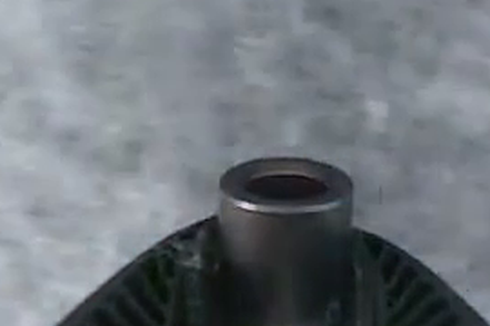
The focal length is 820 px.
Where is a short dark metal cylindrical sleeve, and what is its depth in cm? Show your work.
Location: (287, 207)
Opposite edges: (225, 295), (340, 295)
Size in pixels = 340 − 225 = 115 px
Physical size ≈ 1.6 cm
Depth = focal length × physical size / size in pixels = 820 × 1.6 / 115 = 11.4 cm
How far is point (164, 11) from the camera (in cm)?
12.2
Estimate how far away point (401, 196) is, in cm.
12.9
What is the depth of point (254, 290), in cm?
11.1
